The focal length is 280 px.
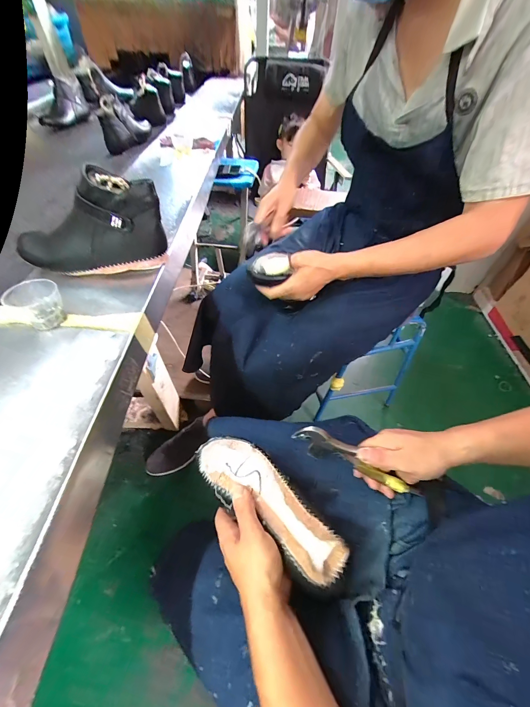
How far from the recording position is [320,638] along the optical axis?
306 millimetres

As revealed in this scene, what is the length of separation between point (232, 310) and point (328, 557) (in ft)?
1.604

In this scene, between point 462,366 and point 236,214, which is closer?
point 462,366

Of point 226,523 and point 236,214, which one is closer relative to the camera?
point 226,523

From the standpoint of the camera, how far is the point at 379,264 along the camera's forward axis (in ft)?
1.618

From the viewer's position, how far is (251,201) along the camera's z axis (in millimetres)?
1548

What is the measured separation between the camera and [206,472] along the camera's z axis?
37.8 cm

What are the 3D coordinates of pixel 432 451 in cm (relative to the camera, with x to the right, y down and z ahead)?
(20.6, 12.0, 34.1)

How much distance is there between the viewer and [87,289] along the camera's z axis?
479mm

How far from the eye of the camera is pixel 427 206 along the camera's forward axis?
0.560m

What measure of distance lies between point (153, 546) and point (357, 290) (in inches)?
35.58

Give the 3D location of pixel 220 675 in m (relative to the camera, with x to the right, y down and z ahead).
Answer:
(-0.051, 0.368, 0.318)

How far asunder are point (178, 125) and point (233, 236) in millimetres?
629

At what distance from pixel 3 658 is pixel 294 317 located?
1.951 ft

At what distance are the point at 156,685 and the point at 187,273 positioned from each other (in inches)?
53.54

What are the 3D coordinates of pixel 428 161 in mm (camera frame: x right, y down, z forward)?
(276, -324, 470)

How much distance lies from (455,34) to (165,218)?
0.557 meters

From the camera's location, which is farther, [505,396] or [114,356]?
[505,396]

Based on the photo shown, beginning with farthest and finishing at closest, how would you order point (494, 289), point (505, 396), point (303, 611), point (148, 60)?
1. point (148, 60)
2. point (494, 289)
3. point (505, 396)
4. point (303, 611)

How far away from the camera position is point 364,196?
22.55 inches

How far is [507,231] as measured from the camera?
1.415 ft

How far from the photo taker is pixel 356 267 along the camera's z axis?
50.0 centimetres

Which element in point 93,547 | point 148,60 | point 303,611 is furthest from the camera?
point 148,60
